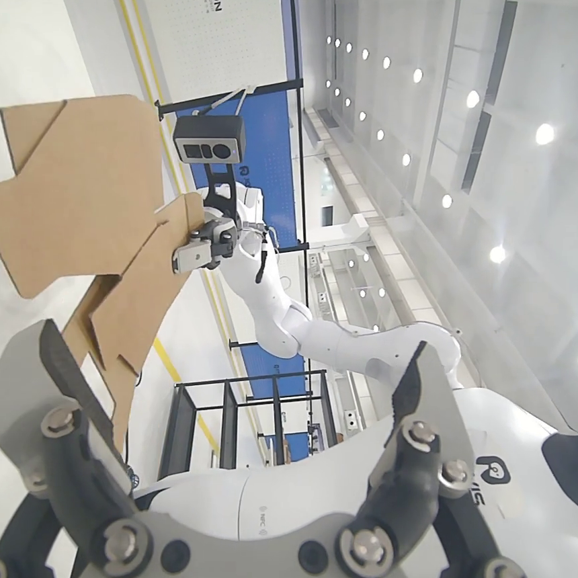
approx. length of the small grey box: 68 mm
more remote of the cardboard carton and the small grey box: the small grey box
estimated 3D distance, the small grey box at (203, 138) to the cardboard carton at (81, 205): 194 mm
